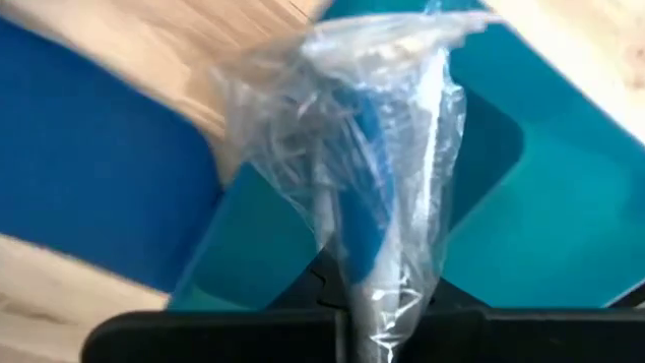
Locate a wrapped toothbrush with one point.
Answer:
[388,192]

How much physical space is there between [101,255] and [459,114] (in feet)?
0.618

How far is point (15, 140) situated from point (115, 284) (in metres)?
0.090

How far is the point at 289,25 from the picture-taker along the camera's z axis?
0.124 m

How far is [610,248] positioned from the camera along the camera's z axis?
0.592 ft

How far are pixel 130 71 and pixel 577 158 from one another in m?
0.200

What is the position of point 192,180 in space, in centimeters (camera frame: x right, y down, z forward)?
(-5.9, 0.0, 15.0)

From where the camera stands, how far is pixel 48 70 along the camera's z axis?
124mm

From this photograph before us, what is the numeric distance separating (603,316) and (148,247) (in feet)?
0.591

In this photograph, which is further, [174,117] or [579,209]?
[579,209]

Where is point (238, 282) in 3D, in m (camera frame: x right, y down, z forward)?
(-0.047, 0.056, 0.184)

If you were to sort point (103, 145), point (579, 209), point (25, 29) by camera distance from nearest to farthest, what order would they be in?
point (25, 29)
point (103, 145)
point (579, 209)

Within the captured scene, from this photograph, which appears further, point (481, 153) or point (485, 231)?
point (485, 231)

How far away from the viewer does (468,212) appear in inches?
6.59

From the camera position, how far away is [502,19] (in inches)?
4.91

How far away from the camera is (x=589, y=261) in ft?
0.606

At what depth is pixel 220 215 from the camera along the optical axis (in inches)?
6.34

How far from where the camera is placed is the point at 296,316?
3.5 cm
